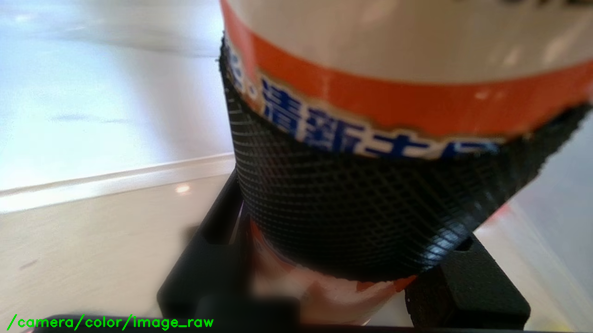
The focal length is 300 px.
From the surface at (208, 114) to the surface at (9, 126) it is 10 inches.
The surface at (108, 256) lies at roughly 19 inches from the camera.
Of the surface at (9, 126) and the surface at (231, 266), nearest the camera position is the surface at (231, 266).
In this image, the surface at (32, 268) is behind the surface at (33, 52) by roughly 4 inches.
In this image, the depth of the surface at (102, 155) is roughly 19 inches.
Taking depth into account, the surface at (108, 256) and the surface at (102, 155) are 6 inches apart.
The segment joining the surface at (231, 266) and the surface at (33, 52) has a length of 17 inches.
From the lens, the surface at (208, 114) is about 19 inches away.
